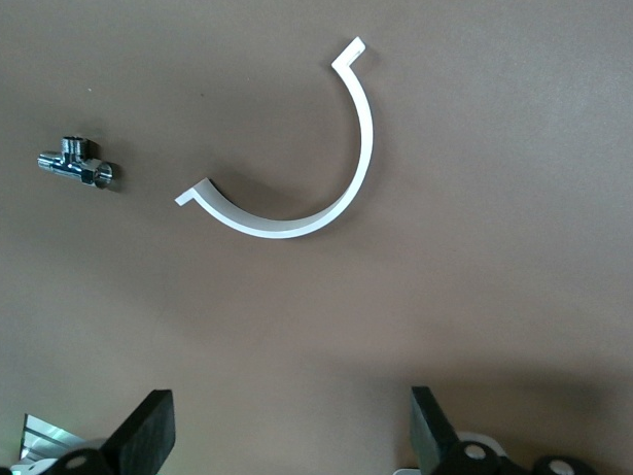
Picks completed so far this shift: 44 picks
Guess how far the surface at (350, 368) is from the lens. Measure in m.

Its depth is about 0.395 m.

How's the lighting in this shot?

It's soft and somewhat dim, with diffuse shadows around the objects.

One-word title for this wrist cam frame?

Parts

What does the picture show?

A white curved piece with bent ends and a small shiny metal fitting lie on a plain brownish-grey surface, with dark gripper fingers at the bottom edge.

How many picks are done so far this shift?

44 picks are done so far this shift.

